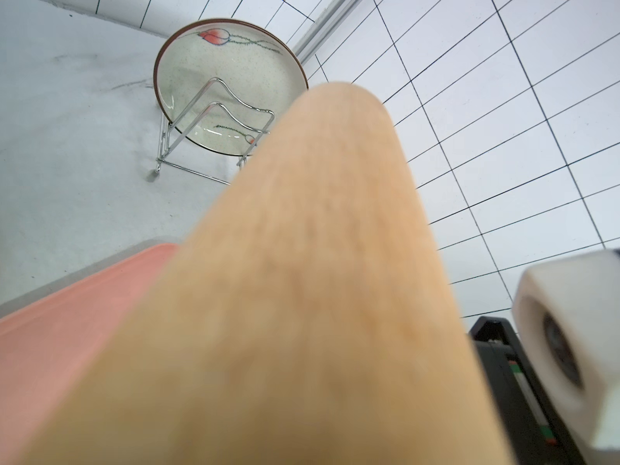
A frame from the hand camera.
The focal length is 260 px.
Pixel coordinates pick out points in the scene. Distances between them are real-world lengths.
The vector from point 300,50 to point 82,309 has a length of 0.60 meters.
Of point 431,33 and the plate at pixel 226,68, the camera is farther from point 431,33.
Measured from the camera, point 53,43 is 0.31 meters away.
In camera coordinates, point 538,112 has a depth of 0.41 meters.
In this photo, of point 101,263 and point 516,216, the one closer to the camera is point 101,263.
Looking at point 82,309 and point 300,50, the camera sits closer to point 82,309.
